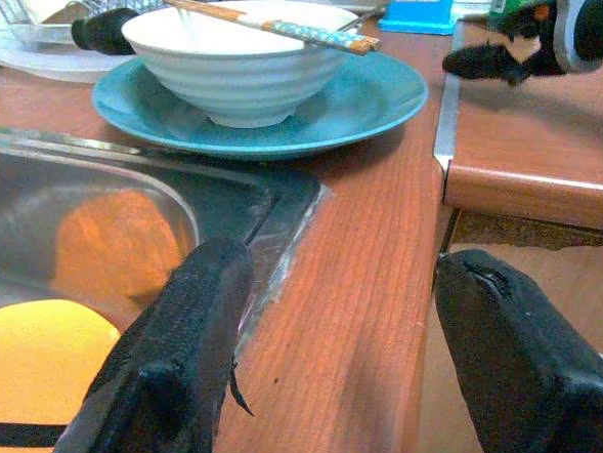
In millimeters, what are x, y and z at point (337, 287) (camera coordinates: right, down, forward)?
(17, 28, 190)

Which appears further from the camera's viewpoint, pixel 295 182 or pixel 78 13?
pixel 78 13

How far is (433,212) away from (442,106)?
0.165 meters

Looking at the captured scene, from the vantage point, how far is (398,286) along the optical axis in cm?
19.1

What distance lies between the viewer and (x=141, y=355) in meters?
0.060

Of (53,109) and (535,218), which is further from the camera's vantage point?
(53,109)

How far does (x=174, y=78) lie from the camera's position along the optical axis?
0.807 feet

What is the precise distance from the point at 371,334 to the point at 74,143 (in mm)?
253

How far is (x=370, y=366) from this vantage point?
0.157 metres

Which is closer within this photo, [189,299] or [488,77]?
[189,299]

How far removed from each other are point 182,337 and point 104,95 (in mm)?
269

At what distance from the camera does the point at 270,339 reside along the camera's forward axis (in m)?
0.167

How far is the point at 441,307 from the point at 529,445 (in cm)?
4.0

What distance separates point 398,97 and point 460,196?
8.9 centimetres

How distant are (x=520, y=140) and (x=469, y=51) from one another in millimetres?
99

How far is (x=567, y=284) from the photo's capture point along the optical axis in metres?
0.339

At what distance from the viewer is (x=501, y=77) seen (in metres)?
0.342

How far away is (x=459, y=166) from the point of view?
0.938 ft

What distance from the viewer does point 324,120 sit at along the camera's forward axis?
318 mm

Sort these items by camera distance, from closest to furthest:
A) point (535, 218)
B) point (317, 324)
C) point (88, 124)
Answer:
point (317, 324)
point (535, 218)
point (88, 124)

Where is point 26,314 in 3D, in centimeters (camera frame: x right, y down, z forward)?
(-24.1, 7.7, 35.8)

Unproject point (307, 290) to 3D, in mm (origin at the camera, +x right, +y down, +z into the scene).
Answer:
(3, 30, 188)

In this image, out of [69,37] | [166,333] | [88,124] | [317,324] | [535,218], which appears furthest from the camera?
[69,37]
